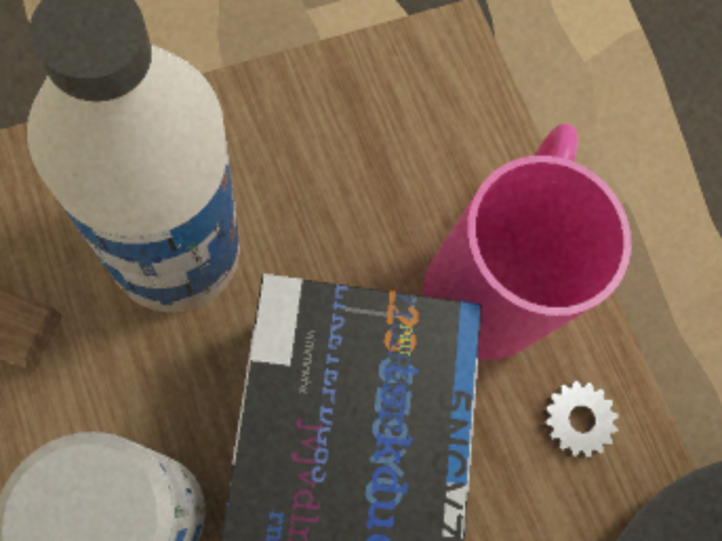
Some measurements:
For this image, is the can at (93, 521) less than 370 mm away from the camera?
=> Yes.
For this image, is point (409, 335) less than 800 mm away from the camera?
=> Yes.
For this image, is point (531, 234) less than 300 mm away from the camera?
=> No.
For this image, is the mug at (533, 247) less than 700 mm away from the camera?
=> Yes.
